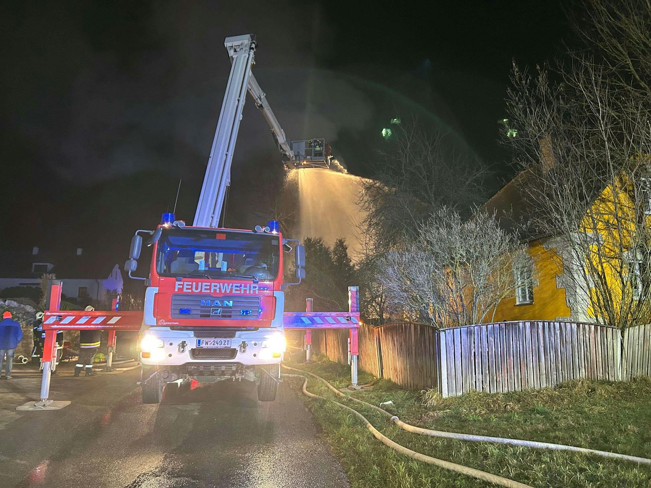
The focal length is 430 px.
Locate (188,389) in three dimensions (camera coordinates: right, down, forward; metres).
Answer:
(-2.94, 3.12, 9.18)

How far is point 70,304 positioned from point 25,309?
1991 millimetres

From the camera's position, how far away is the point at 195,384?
32.0ft

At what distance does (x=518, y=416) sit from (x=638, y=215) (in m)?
5.76

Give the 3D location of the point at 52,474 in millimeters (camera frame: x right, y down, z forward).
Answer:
(-2712, 2284, 4254)

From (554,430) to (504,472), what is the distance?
71.9 inches

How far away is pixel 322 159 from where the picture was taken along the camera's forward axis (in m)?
22.0

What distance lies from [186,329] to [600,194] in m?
9.02

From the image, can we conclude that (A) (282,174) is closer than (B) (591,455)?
No

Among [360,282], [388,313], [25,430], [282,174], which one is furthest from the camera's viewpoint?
[282,174]

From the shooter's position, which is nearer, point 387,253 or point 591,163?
point 591,163

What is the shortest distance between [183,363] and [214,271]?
1529 millimetres

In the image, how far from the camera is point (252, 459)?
15.5ft

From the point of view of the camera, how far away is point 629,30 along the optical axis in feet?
30.3

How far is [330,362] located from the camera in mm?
13102

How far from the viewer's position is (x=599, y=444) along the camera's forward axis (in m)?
4.69

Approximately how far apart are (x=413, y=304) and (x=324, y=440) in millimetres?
6197

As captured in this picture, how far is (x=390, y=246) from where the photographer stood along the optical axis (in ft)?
59.6

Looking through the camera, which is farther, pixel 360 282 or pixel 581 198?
pixel 360 282

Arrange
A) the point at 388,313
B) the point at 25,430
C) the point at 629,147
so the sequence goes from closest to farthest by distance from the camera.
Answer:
1. the point at 25,430
2. the point at 629,147
3. the point at 388,313

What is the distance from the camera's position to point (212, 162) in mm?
10797

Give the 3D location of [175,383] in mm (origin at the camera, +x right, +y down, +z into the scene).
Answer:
(-3002, 2785, 8555)

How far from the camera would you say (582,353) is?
8.02m
